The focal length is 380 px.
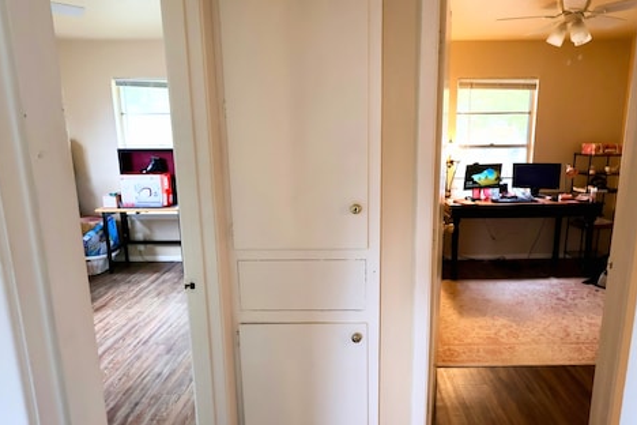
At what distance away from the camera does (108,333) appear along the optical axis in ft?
10.2

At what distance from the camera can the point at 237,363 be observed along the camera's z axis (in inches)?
63.9

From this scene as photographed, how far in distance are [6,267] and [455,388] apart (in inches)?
94.8

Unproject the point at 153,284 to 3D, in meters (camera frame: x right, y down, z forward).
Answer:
(-1.69, 0.75, 4.12)

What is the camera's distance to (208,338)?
1.51 meters

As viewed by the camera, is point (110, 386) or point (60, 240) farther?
point (110, 386)

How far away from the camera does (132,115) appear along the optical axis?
4.66 metres

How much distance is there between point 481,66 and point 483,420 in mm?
3677

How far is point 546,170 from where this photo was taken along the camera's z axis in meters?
4.15

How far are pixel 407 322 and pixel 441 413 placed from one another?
931mm

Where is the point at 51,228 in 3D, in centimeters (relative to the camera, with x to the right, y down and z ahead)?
(-35, 2, 54)

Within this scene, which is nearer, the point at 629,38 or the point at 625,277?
the point at 625,277

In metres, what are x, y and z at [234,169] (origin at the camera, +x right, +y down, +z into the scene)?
(-0.31, -0.16, 1.47)

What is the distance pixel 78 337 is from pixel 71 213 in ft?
0.59

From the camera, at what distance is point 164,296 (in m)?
3.80

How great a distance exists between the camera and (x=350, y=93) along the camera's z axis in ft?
4.53

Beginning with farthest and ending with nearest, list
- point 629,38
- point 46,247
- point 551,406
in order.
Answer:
point 629,38
point 551,406
point 46,247

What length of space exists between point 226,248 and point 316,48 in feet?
2.71

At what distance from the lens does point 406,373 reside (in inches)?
62.3

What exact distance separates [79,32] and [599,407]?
16.8ft

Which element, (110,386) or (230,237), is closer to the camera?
(230,237)

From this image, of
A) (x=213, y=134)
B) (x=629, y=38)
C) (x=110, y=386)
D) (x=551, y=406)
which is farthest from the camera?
(x=629, y=38)

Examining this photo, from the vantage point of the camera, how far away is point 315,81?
138 cm
